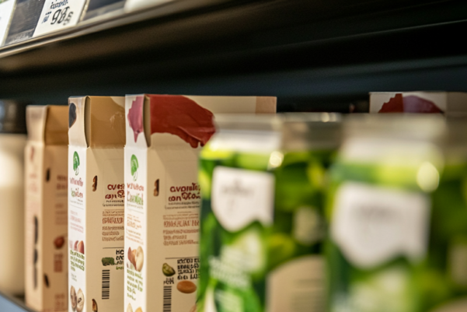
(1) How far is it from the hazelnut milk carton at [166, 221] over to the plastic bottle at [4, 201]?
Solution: 15.0 inches
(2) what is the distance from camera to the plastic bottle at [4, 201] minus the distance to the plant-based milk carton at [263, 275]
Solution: 19.8 inches
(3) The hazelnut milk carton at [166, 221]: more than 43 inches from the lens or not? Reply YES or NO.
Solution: NO
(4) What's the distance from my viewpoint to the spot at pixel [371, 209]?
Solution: 23.1 inches
